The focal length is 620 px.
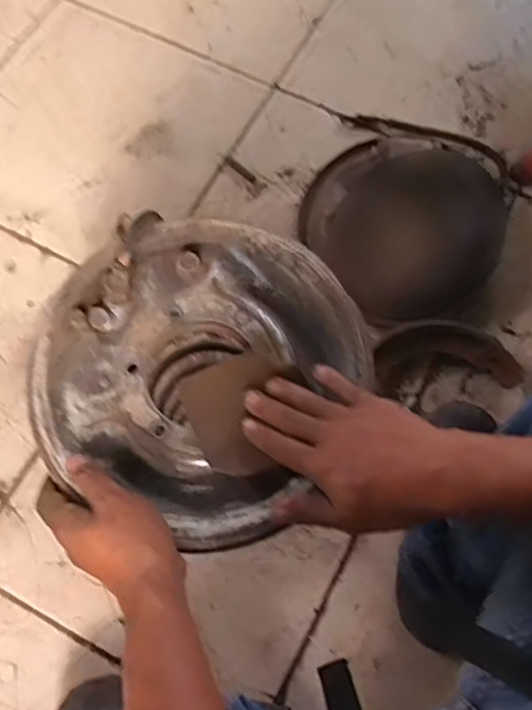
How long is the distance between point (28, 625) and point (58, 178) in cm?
61.1

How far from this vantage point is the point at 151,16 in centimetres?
102.4

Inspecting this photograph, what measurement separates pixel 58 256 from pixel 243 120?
0.346 m

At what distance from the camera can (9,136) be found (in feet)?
3.105

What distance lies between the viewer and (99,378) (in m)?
0.506

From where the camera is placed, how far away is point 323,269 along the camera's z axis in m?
0.522

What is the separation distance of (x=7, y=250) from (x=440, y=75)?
2.318 feet

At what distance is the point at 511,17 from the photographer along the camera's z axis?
1014 millimetres

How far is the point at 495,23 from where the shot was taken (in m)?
1.013

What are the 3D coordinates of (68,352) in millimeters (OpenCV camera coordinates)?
(-161, -2, 511)

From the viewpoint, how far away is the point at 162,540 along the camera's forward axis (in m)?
0.437

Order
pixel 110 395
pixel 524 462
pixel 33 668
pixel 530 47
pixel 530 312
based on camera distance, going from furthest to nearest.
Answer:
pixel 530 47 > pixel 530 312 > pixel 33 668 > pixel 110 395 > pixel 524 462

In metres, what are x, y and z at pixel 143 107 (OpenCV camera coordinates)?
(-0.189, -0.382, 0.968)

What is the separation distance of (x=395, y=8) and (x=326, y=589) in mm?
892

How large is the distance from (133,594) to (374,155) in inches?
26.68

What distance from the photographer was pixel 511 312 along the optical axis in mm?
854

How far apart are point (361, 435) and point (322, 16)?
841 millimetres

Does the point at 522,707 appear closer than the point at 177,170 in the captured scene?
Yes

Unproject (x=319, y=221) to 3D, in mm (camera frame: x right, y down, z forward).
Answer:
(73, -184, 858)

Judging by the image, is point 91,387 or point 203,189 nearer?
point 91,387

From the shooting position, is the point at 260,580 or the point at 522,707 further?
the point at 260,580

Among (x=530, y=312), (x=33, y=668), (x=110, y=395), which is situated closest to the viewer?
(x=110, y=395)

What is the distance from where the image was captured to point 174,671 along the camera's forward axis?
379mm
